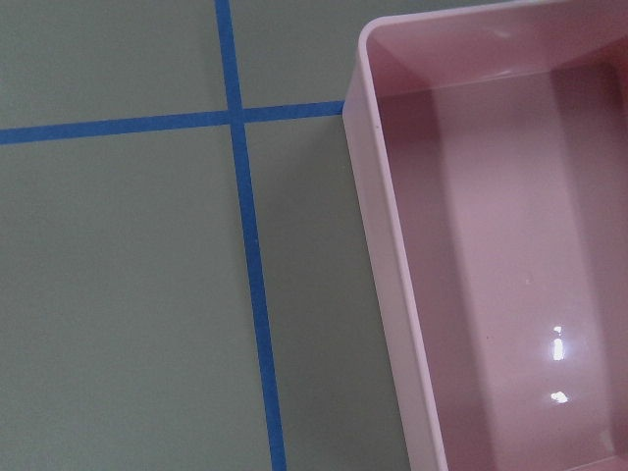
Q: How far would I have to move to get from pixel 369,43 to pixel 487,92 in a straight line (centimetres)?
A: About 13.8 centimetres apart.
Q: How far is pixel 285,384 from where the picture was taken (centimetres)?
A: The camera is 31.5 centimetres from pixel 285,384.
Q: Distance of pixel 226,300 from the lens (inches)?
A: Roughly 12.3 inches from the viewpoint.
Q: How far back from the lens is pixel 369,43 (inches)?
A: Roughly 9.5 inches.
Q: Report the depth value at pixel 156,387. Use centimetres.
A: The depth is 30.5 centimetres.
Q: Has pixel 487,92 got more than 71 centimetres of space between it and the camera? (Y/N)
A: N
